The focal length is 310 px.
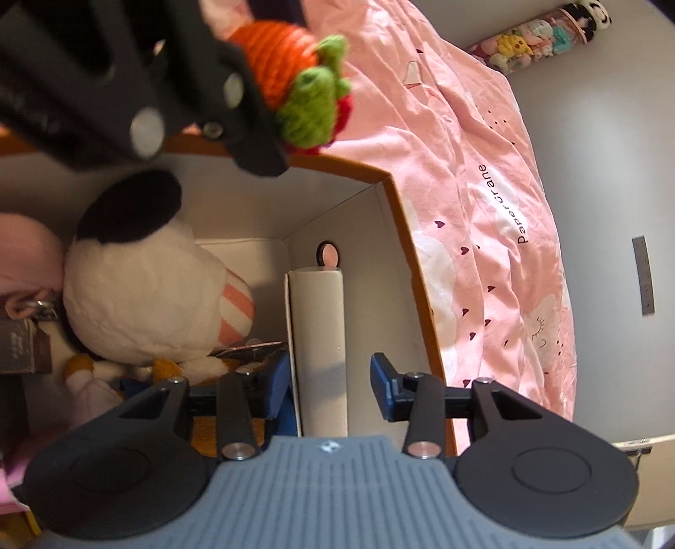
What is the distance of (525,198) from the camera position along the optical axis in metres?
0.521

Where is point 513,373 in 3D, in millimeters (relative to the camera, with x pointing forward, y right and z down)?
(433, 288, 146)

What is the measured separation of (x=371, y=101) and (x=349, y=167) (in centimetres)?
20.1

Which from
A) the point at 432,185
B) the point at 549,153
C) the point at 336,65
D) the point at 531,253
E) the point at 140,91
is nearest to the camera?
the point at 140,91

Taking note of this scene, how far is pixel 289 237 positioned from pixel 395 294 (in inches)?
3.83

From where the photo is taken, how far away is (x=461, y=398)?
3.31 inches

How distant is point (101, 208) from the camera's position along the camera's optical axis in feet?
0.332

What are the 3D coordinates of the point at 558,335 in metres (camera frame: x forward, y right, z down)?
(0.551, 0.485, 0.115)

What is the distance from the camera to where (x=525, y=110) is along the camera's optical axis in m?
1.262

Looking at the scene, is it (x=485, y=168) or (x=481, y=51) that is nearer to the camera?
(x=485, y=168)

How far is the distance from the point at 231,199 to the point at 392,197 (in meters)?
0.087

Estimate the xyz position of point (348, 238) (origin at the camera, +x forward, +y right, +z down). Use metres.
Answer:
(0.193, 0.009, -0.026)

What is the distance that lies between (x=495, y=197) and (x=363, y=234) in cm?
41.8

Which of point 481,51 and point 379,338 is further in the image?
point 481,51

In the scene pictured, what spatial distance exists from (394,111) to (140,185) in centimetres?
30.5

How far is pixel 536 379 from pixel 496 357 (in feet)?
0.762

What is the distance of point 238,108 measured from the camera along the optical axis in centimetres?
7.0

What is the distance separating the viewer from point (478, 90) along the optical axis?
0.587m

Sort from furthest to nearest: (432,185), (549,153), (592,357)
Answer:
(549,153) → (592,357) → (432,185)

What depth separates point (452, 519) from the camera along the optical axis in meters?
0.036

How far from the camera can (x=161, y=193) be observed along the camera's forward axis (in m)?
0.112

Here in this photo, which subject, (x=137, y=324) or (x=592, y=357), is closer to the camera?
(x=137, y=324)

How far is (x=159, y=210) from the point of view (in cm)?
11.1
